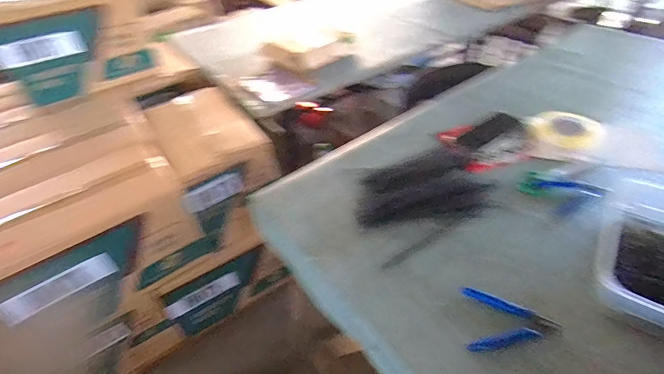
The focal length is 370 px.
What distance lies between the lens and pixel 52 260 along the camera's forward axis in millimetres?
859

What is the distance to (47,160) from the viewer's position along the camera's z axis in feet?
3.387

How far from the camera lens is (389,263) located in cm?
56.8

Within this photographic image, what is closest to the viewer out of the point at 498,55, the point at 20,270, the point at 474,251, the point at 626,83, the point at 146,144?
the point at 474,251

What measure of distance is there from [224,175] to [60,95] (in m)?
0.794

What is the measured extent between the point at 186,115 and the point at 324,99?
0.779 m

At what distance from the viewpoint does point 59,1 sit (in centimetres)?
120.9

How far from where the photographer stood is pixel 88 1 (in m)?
1.244

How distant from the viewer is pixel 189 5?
8.065 feet

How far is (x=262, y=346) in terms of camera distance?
4.701 ft

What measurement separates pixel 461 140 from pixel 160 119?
922 millimetres

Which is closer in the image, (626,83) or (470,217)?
(470,217)

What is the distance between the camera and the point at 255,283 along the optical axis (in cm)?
132.2

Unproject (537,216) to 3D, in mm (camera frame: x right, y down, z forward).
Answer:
(338, 49, 612)

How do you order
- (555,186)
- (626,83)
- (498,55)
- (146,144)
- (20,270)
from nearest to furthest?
(555,186), (20,270), (626,83), (146,144), (498,55)

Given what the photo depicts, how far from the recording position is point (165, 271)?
41.84 inches

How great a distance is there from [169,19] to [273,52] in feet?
4.943

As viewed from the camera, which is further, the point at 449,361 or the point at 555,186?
the point at 555,186

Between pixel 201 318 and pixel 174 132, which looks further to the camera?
pixel 201 318

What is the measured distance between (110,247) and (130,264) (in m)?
0.075

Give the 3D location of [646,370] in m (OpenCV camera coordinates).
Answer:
(0.363, 0.212, 0.429)

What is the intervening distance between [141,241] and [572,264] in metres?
0.961

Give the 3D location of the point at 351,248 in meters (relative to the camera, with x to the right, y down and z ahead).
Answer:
(0.031, 0.096, 0.585)
